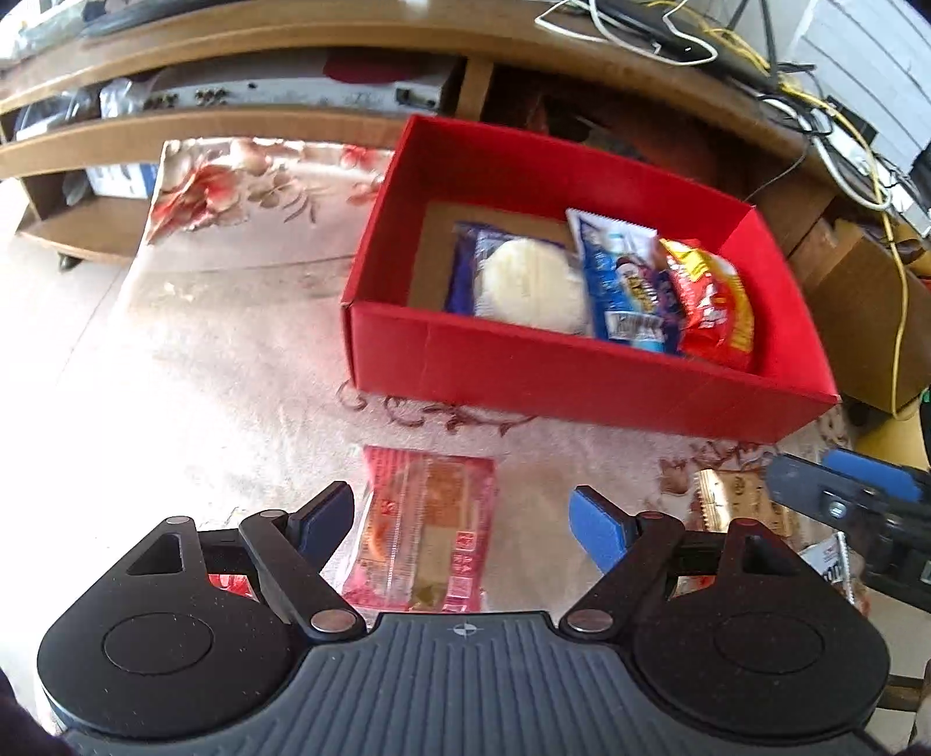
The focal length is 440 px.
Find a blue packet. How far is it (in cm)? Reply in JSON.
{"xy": [626, 290], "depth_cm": 22.9}
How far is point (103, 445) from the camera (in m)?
0.17
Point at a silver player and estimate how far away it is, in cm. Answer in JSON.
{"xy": [290, 96], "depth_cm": 29.1}
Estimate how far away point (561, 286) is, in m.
0.21
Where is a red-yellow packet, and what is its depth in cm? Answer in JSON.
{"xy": [713, 303], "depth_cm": 22.3}
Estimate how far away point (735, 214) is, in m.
0.29
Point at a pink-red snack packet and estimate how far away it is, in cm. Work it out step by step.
Pixel: (424, 534)
Opposite edges: (363, 524), (488, 542)
Span in pixels = √((488 − 363)² + (542 − 524)²) = 126 px
True span ≈ 5.2 cm
Distance from the camera = focal length × true span / span in pixels = 440 × 5.2 / 126 = 18.2 cm
